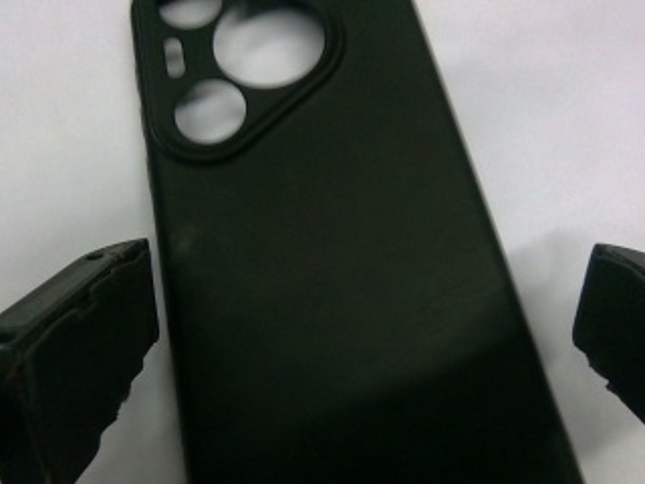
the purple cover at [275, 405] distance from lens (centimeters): Can't see any purple cover
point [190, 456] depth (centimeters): 9.2
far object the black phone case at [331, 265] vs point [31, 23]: point [31, 23]
